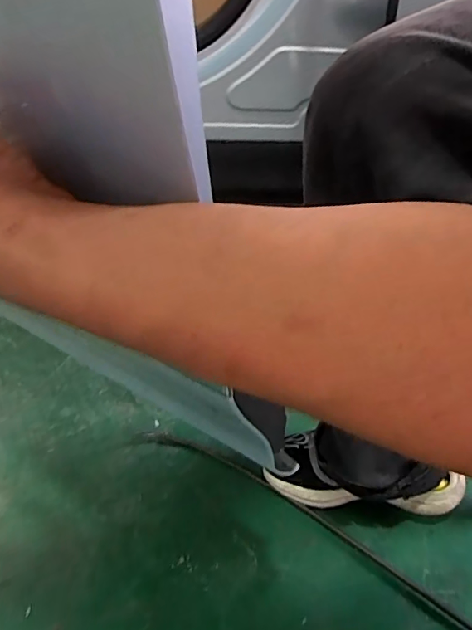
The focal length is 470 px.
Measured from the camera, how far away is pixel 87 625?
1.825ft

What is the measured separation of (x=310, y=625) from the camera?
1.799 ft

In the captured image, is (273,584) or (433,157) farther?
(273,584)

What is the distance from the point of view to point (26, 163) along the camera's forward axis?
203mm

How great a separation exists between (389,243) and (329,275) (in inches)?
0.85

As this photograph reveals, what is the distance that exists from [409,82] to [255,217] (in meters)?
0.212

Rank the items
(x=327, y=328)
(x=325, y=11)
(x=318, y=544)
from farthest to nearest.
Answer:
1. (x=325, y=11)
2. (x=318, y=544)
3. (x=327, y=328)

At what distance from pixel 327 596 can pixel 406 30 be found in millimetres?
609

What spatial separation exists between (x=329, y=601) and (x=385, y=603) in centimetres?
7.3

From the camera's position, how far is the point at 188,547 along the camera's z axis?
2.067 feet

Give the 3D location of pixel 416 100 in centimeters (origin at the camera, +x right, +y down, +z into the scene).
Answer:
(11.9, -14.1, 31.0)

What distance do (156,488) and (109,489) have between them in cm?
7.1

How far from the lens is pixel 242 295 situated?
0.506 ft

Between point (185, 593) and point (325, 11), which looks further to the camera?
point (325, 11)

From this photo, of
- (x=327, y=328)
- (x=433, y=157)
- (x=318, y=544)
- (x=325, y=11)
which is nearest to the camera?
(x=327, y=328)

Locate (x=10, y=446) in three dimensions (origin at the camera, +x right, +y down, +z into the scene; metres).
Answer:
(-0.371, 0.218, 0.777)

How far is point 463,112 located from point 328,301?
237 mm

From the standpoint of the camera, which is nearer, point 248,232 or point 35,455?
point 248,232

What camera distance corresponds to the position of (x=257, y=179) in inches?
35.85

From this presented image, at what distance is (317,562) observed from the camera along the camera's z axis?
0.618 metres

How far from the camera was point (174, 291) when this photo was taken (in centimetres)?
15.9

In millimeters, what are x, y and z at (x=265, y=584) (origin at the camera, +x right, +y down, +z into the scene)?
(39, 348, 585)

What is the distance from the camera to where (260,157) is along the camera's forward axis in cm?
87.9
